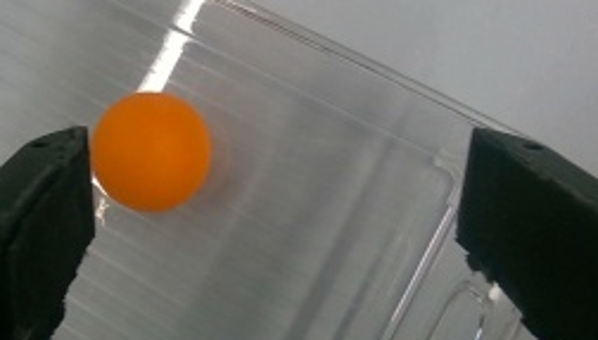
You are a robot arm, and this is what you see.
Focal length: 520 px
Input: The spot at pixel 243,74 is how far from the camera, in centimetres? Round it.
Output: roughly 20 cm
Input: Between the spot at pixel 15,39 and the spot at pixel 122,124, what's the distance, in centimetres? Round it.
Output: roughly 8 cm
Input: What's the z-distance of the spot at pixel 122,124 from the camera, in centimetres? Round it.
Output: roughly 16 cm
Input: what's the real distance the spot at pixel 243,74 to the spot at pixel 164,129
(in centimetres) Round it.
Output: roughly 5 cm
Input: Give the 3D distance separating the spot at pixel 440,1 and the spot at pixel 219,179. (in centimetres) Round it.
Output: roughly 11 cm
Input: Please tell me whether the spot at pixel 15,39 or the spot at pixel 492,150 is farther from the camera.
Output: the spot at pixel 15,39
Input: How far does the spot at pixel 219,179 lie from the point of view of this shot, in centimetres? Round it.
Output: roughly 20 cm
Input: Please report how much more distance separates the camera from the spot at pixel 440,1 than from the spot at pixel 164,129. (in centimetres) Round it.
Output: roughly 3 cm
